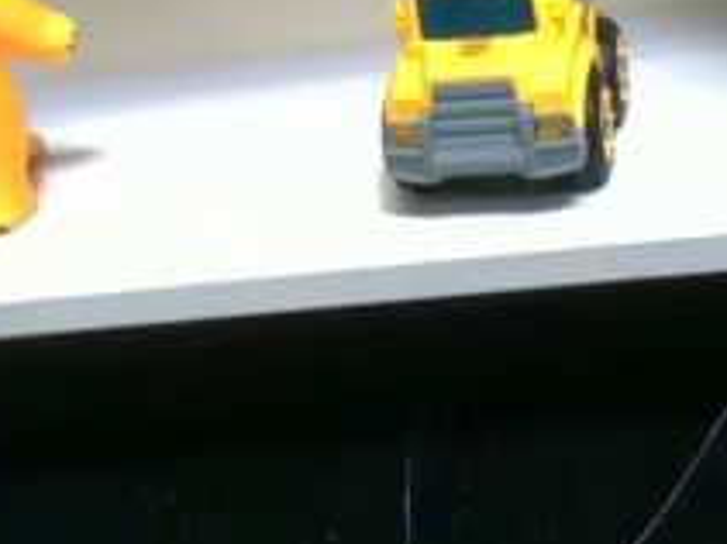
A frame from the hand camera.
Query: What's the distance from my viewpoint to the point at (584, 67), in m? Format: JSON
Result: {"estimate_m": 0.300}
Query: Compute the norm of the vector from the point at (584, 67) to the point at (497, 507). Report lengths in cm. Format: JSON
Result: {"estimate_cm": 13.7}
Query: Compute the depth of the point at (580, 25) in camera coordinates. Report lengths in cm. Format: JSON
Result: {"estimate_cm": 30.5}
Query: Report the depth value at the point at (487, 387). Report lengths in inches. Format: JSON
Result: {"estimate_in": 15.9}
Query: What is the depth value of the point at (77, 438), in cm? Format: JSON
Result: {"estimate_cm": 43.1}
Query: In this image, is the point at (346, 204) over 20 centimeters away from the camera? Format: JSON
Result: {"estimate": true}
